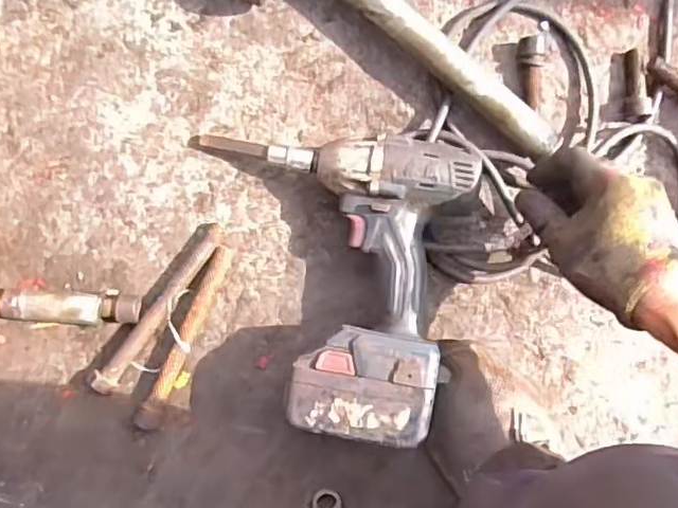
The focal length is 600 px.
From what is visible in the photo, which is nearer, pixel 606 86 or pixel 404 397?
pixel 404 397

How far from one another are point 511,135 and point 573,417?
0.27m

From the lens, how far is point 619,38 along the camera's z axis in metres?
0.57

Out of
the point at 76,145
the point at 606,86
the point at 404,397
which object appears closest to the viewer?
the point at 404,397

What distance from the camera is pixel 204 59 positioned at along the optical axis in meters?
0.53

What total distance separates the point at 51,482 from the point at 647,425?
1.810 feet

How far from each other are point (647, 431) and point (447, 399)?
212 millimetres

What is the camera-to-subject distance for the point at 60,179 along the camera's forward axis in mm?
515

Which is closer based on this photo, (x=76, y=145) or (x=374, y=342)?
(x=374, y=342)

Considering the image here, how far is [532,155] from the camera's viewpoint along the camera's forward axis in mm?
529

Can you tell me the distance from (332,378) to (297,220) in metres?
0.15

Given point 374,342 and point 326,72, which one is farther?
point 326,72

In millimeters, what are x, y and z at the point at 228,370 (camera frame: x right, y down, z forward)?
(-97, 102, 528)

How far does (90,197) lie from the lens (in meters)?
0.52

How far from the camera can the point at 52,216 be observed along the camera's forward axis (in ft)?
1.69

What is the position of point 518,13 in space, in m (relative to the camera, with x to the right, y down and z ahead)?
(0.166, -0.222, 0.554)

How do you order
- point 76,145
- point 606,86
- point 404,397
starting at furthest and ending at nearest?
point 606,86 > point 76,145 > point 404,397

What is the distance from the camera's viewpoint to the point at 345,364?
18.34 inches

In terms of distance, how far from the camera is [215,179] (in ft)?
1.74

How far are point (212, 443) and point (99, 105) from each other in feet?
1.02

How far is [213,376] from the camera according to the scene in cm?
52.6

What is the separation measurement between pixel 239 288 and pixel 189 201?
8.8 cm

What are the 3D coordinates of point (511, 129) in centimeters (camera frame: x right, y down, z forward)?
(15.0, -10.9, 52.3)
